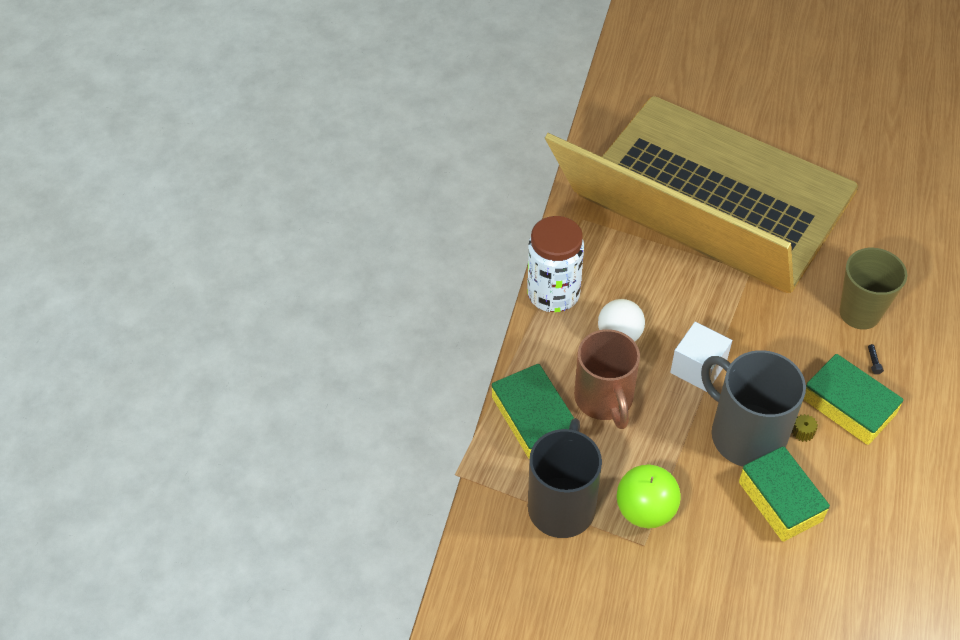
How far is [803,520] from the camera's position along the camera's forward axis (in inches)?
53.06

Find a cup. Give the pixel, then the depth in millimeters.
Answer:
(874, 278), 1537 millimeters

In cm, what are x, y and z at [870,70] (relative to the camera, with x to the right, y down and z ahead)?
(56.9, -36.4, 181.3)

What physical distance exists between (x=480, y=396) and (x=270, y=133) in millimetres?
794

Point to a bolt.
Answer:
(875, 361)

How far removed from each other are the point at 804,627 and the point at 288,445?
3.598 ft

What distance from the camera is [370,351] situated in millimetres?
2286

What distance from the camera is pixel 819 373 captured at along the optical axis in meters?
1.464

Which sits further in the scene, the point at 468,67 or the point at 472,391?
the point at 468,67

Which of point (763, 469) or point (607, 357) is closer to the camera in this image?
point (763, 469)

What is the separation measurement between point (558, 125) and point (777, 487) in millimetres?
1395

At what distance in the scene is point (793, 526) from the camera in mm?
1346

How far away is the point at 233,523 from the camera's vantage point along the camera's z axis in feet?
6.834

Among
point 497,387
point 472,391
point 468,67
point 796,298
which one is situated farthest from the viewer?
point 468,67

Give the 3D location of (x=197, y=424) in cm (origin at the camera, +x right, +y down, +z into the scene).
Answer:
(-49.9, 18.5, 219.8)

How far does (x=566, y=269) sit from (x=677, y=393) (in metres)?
0.199

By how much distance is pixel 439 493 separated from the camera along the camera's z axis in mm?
2111

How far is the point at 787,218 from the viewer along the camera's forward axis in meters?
1.632

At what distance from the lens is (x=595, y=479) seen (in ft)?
4.263
